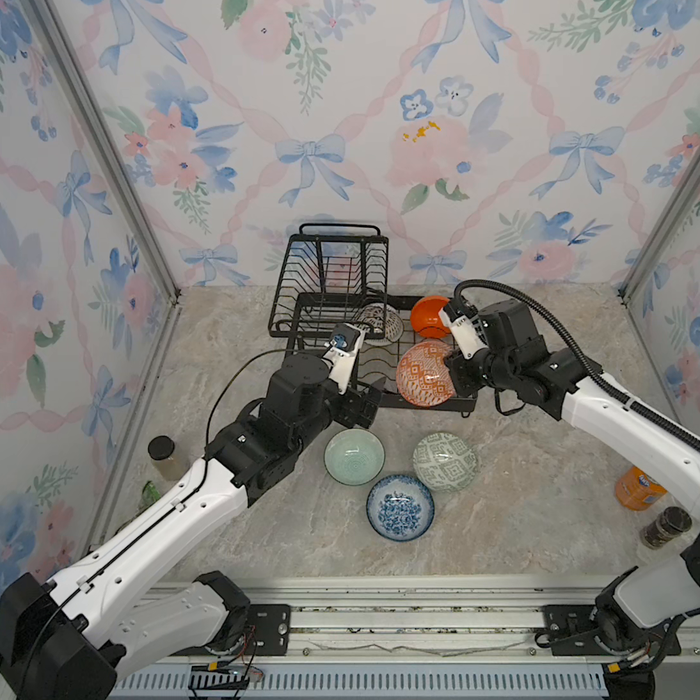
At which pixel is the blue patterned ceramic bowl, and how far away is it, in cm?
(400, 507), 87.1 cm
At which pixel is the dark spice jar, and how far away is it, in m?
(662, 530), 0.786 m
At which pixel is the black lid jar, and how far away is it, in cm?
(162, 448), 84.6 cm
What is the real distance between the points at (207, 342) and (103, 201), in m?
0.363
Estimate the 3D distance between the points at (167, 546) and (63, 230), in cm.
65.1
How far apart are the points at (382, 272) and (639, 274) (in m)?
0.706
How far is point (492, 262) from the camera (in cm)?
120.5
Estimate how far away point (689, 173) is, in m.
0.993
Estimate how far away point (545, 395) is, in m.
0.584
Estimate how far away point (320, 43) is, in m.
0.832
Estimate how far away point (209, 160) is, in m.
0.995
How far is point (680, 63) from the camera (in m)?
0.852
